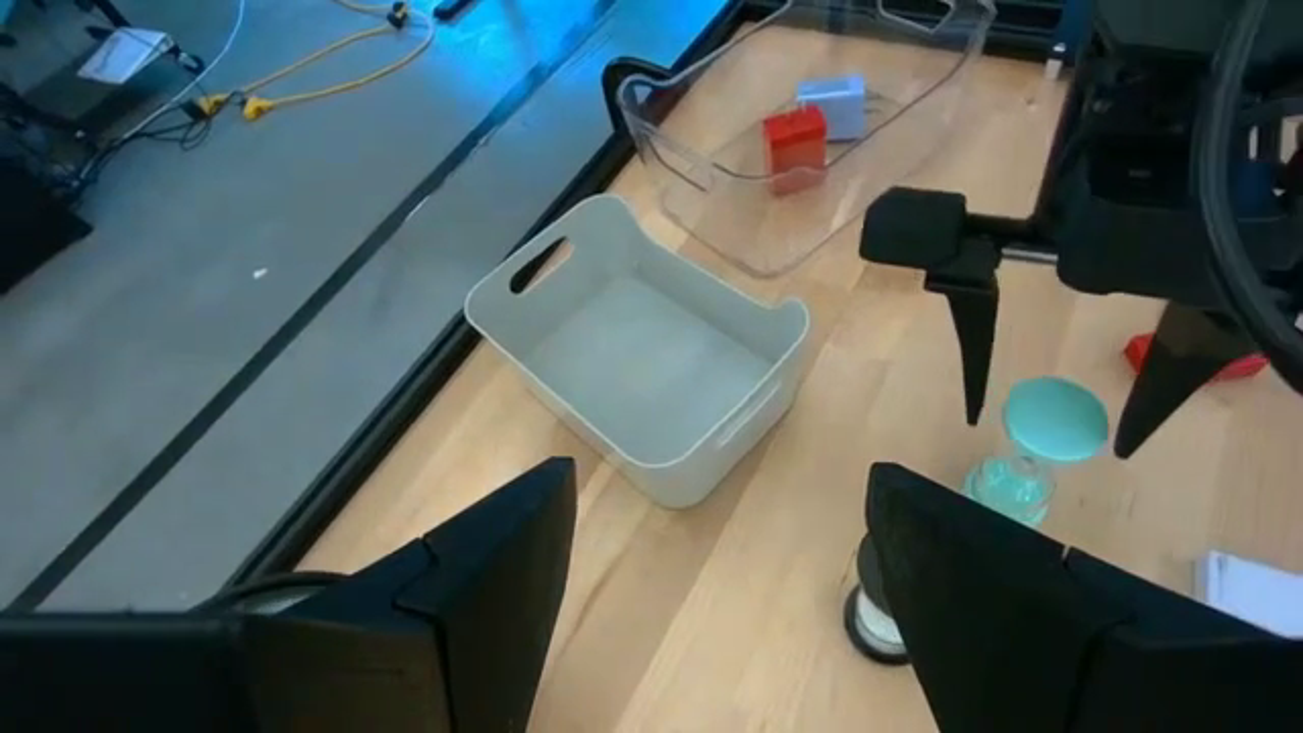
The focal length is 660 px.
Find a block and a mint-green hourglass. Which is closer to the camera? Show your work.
Block: at (839, 94), depth ≈ 53.5 cm
Mint-green hourglass: at (1055, 418), depth ≈ 30.2 cm
Comparison: 30.2 < 53.5
Answer: mint-green hourglass
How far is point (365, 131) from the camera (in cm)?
222.2
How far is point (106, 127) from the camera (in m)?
2.48
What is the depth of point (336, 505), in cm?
45.2
